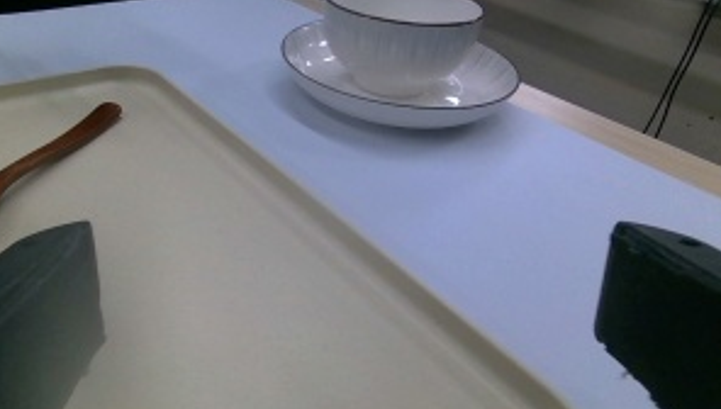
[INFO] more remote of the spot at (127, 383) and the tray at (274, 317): The tray at (274, 317)
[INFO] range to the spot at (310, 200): 27.5 cm
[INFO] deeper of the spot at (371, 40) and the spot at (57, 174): The spot at (371, 40)
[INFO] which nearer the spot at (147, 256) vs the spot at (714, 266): The spot at (714, 266)
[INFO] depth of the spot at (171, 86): 35.8 cm
